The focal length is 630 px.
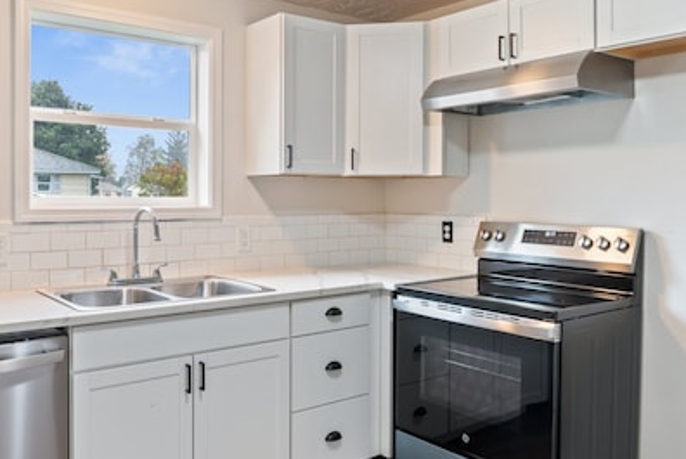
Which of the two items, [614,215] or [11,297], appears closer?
[11,297]

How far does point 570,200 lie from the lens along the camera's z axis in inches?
118

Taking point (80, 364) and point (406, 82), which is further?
point (406, 82)

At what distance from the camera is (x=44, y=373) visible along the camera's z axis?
1994 millimetres

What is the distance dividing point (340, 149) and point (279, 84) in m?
0.48

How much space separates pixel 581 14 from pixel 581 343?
1289 millimetres

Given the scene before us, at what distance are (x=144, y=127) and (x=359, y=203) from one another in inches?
54.6

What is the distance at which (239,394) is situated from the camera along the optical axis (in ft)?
8.25

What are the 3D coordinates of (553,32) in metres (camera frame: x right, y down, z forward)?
(0.87, -0.83, 2.71)

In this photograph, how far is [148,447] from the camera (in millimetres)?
2266

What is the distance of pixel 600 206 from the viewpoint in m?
2.89

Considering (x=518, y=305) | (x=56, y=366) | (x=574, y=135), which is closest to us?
(x=56, y=366)

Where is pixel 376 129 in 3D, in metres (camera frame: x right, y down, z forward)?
(0.17, -0.52, 3.27)

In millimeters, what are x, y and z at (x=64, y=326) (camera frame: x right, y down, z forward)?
(-921, 322, 2038)

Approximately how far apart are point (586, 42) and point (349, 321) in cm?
152

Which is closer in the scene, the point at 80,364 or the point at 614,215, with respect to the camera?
the point at 80,364

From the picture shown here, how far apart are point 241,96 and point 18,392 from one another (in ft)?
5.92

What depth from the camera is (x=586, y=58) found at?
255 cm

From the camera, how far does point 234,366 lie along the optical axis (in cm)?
249

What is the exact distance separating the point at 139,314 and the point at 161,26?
142cm

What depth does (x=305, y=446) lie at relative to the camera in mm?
2757

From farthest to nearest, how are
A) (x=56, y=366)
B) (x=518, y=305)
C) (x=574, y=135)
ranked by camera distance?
(x=574, y=135) → (x=518, y=305) → (x=56, y=366)

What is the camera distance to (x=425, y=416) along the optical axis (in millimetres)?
2845
